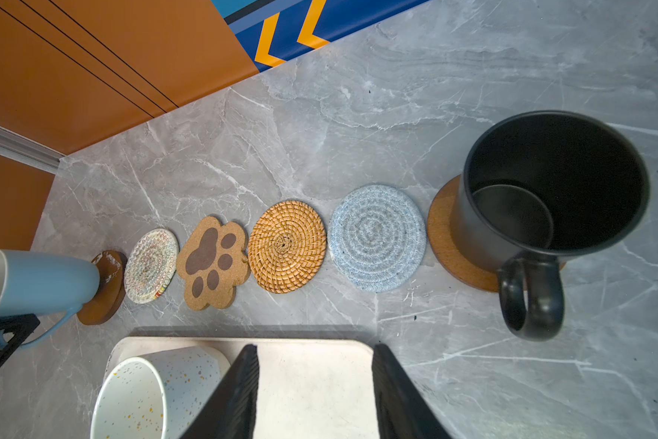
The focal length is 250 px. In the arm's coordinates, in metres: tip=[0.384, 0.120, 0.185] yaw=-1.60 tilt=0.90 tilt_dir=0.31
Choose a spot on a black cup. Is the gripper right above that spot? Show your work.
Black cup: pixel (552, 190)
Going straight down, the gripper lands at: (385, 330)
Error right in the picture: about 0.143 m
Error up in the picture: about 0.097 m
Picture right, in the arm's axes = (cos(yaw), sin(yaw)) = (cos(-1.60), sin(-1.60)) = (-0.029, -1.000)
Picture up, in the arm's axes = (-sin(yaw), cos(yaw)) = (1.000, -0.029)
Move = error right * picture right + error up * picture up = 0.143 * (-0.029, -1.000) + 0.097 * (1.000, -0.029) = (0.093, -0.146) m
Goal = tip + move = (0.384, 0.120) + (0.093, -0.146) = (0.477, -0.026) m
Distance to move = sqrt(0.093^2 + (-0.146)^2) = 0.173 m
Lined up (within 0.02 m)? 0.173 >= 0.02, so no
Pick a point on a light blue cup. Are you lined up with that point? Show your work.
Light blue cup: pixel (35, 283)
Going straight down, the gripper lands at: (385, 330)
Error right in the picture: about -0.404 m
Error up in the picture: about 0.049 m
Picture right, in the arm's axes = (cos(yaw), sin(yaw)) = (cos(-1.60), sin(-1.60)) = (-0.029, -1.000)
Picture up, in the arm's axes = (-sin(yaw), cos(yaw)) = (1.000, -0.029)
Move = error right * picture right + error up * picture up = -0.404 * (-0.029, -1.000) + 0.049 * (1.000, -0.029) = (0.061, 0.403) m
Goal = tip + move = (0.384, 0.120) + (0.061, 0.403) = (0.445, 0.523) m
Distance to move = sqrt(0.061^2 + 0.403^2) = 0.408 m
Lined up (within 0.02 m)? 0.408 >= 0.02, so no
